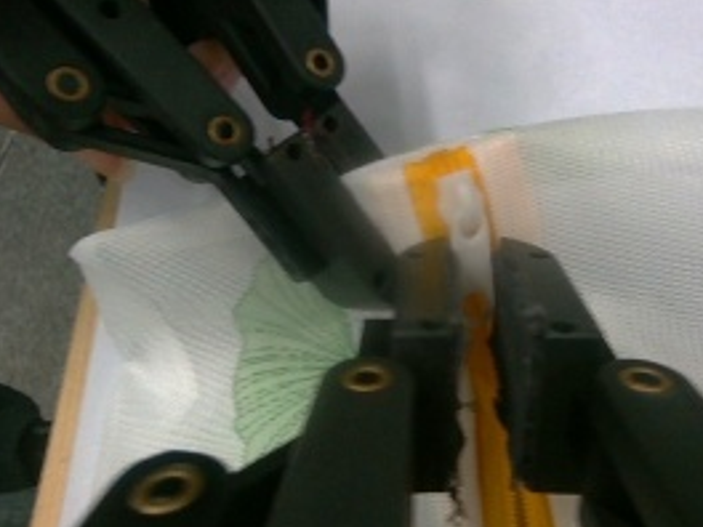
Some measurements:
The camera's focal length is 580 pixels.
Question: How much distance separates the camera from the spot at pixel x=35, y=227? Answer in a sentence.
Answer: The camera sees the spot at pixel x=35, y=227 at a depth of 105.0 centimetres.

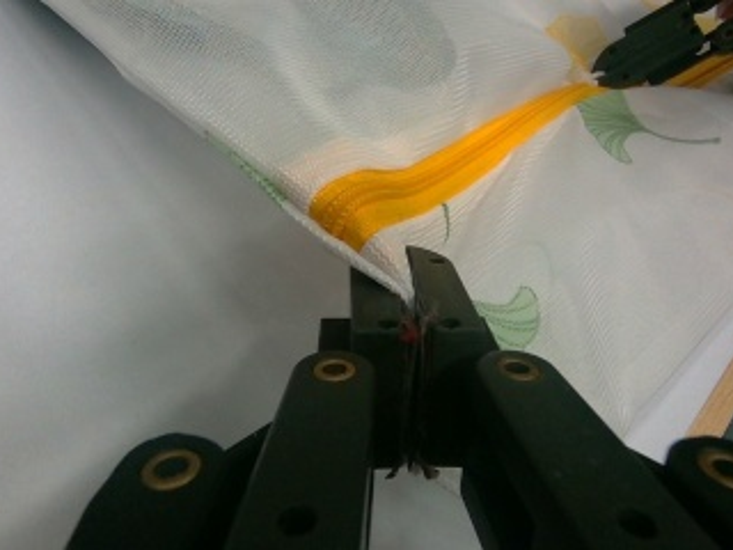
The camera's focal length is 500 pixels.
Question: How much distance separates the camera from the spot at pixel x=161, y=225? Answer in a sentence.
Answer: The camera sees the spot at pixel x=161, y=225 at a depth of 13.9 centimetres.

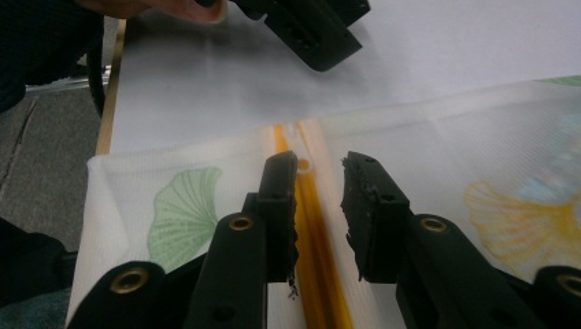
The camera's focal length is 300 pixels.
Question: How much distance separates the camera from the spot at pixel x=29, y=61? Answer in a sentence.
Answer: The camera sees the spot at pixel x=29, y=61 at a depth of 15.4 centimetres.

